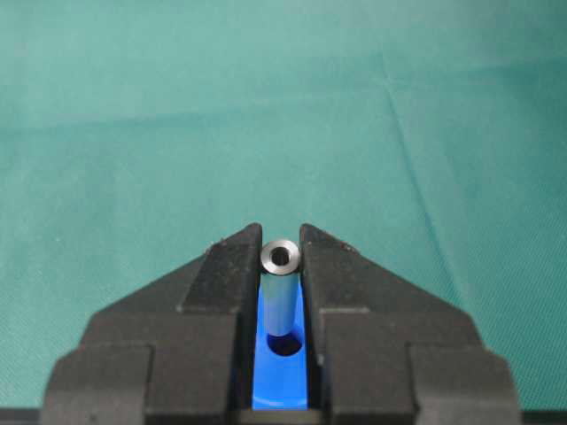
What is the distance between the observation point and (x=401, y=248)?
0.917 ft

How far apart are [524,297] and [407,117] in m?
0.12

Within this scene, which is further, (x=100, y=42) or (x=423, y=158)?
(x=100, y=42)

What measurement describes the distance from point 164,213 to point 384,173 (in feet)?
0.38

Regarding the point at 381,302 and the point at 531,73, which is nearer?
the point at 381,302

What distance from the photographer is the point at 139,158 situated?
31.3 centimetres

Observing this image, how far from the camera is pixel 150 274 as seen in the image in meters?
0.28

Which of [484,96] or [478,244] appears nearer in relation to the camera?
[478,244]

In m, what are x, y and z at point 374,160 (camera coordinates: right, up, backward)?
(0.050, 0.032, -0.308)

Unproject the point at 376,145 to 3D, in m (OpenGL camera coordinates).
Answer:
(0.052, 0.041, -0.314)

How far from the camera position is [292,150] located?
313 millimetres

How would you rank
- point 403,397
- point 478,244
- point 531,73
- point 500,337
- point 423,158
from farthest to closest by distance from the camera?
1. point 531,73
2. point 423,158
3. point 478,244
4. point 500,337
5. point 403,397

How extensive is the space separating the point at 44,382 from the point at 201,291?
179 millimetres

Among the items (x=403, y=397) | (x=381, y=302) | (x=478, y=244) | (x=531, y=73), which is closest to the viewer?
(x=403, y=397)

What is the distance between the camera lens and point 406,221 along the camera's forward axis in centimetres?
28.8

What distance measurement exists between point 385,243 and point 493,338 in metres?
0.07

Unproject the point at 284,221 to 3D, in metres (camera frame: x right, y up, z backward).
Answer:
(0.002, 0.000, -0.289)

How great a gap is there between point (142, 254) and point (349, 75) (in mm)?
162

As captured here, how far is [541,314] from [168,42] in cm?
26.4

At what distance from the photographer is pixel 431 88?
0.34 m

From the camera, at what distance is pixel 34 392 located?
246 mm

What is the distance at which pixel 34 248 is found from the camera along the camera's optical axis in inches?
11.20

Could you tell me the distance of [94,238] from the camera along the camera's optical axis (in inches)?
11.28
